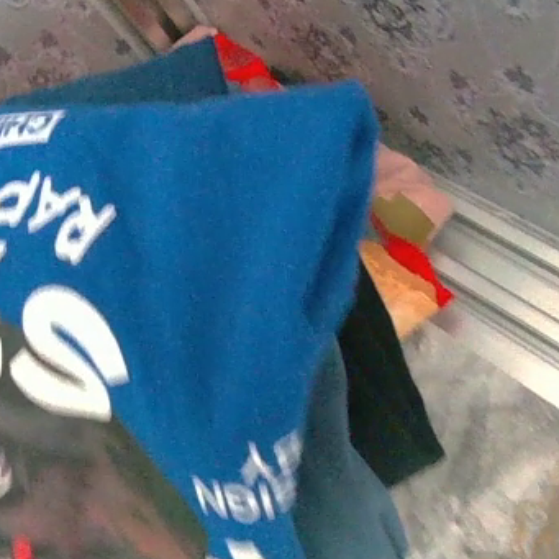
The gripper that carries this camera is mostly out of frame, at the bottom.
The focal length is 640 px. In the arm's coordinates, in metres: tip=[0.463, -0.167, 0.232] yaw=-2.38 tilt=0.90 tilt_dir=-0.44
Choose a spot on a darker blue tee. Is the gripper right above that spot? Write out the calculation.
Darker blue tee: pixel (346, 481)
Where the gripper would land: (457, 547)
Offset right in the image: about -0.021 m
Offset up in the image: about 0.021 m
Image right, in the arm's axes = (cos(yaw), sin(yaw)) = (cos(-2.38), sin(-2.38)) = (-0.724, -0.690)
Image up, in the arm's axes = (-sin(yaw), cos(yaw)) = (0.690, -0.724)
Move = offset right * image right + offset up * image up = -0.021 * (-0.724, -0.690) + 0.021 * (0.690, -0.724) = (0.030, -0.001) m
New position = tip + move = (0.463, -0.167) + (0.030, -0.001) = (0.493, -0.168) m
Distance to move = sqrt(0.030^2 + (-0.001)^2) = 0.030 m
Lined up (within 0.02 m)? 0.030 >= 0.02, so no
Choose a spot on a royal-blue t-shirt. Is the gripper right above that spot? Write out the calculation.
Royal-blue t-shirt: pixel (43, 333)
Where the gripper would land: (457, 547)
Offset right in the image: about -0.058 m
Offset up in the image: about 0.047 m
Image right, in the arm's axes = (cos(yaw), sin(yaw)) = (cos(-2.38), sin(-2.38)) = (-0.724, -0.690)
Image up, in the arm's axes = (-sin(yaw), cos(yaw)) = (0.690, -0.724)
Move = offset right * image right + offset up * image up = -0.058 * (-0.724, -0.690) + 0.047 * (0.690, -0.724) = (0.074, 0.006) m
New position = tip + move = (0.463, -0.167) + (0.074, 0.006) = (0.537, -0.161) m
Distance to move = sqrt(0.074^2 + 0.006^2) = 0.074 m
Lined up (within 0.02 m)? 0.074 >= 0.02, so no
